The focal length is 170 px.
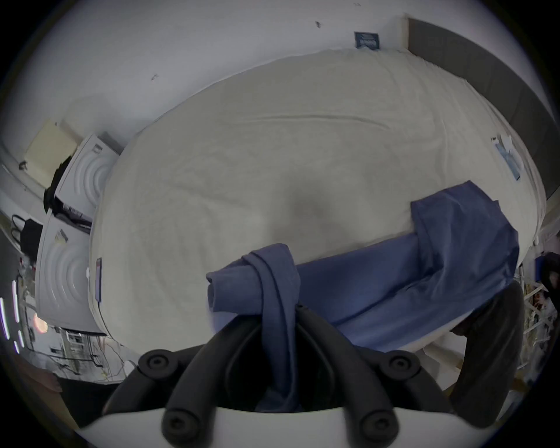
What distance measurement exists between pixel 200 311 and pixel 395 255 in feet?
0.891

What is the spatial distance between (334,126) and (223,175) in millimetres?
214

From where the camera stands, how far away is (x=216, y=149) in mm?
314

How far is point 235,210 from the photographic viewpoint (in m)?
0.244

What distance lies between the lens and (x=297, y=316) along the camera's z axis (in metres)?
0.078

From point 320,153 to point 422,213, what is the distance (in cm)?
17.0

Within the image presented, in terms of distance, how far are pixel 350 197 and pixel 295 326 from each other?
6.87 inches

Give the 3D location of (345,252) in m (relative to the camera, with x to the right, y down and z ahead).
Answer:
(0.076, 0.032, 0.182)

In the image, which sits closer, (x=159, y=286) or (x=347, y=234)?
(x=347, y=234)

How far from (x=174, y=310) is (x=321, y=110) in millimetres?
455

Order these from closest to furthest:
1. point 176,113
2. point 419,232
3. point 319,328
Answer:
point 319,328
point 419,232
point 176,113

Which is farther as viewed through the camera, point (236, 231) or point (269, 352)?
point (236, 231)

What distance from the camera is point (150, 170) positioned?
15.64 inches

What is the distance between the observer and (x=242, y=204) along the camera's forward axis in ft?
0.800

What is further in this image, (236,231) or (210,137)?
(210,137)

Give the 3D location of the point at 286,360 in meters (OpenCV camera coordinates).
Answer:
(0.003, 0.071, 0.068)

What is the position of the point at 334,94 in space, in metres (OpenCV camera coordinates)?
(0.121, -0.290, 0.283)

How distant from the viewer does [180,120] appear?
18.51 inches

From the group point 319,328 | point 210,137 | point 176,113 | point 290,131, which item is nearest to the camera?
point 319,328

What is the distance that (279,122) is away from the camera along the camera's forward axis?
0.287 m

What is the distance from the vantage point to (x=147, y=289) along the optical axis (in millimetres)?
252

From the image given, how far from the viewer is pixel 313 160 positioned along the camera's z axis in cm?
23.5

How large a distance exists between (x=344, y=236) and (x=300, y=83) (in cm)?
41.9
